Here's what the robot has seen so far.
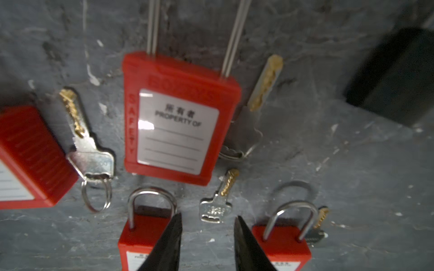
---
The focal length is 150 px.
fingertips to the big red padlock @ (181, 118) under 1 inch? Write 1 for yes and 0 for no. 0
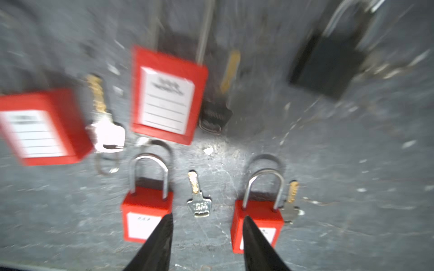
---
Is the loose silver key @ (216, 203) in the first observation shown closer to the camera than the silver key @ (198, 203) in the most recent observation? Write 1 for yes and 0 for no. 1
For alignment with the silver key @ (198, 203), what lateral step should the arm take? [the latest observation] left 0.3 inches
